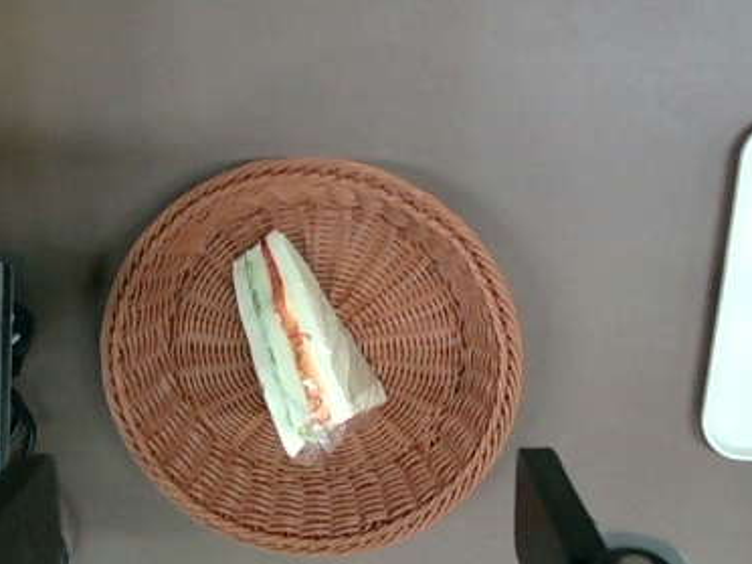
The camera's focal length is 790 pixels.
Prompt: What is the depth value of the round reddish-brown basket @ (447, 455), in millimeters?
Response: Its depth is about 576 mm.

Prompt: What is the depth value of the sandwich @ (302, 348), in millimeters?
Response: Its depth is about 497 mm.

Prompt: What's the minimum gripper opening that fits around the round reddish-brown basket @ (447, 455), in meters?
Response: roughly 0.292 m

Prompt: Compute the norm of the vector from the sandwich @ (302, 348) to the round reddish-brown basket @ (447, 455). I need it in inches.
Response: approx 6.2 in

